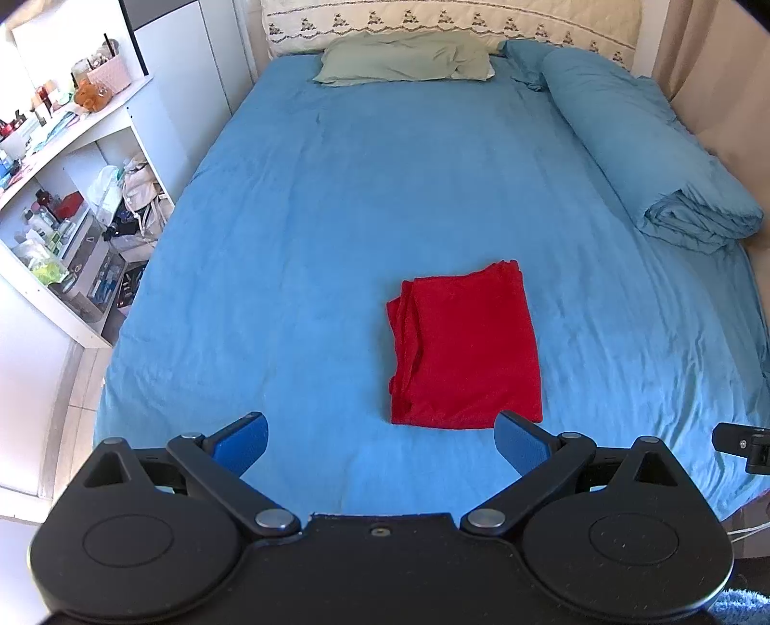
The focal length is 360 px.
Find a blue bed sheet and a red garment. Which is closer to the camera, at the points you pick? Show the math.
Blue bed sheet: at (312, 231), depth ≈ 70.6 cm
Red garment: at (465, 346), depth ≈ 56.3 cm
Compare the depths: 56.3 < 70.6
Closer to the camera: red garment
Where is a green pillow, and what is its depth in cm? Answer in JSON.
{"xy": [404, 65], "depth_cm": 104.1}
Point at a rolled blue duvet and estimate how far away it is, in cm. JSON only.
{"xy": [645, 158], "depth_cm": 60.2}
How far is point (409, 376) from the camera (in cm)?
53.5
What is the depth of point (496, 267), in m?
0.629
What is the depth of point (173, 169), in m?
0.949
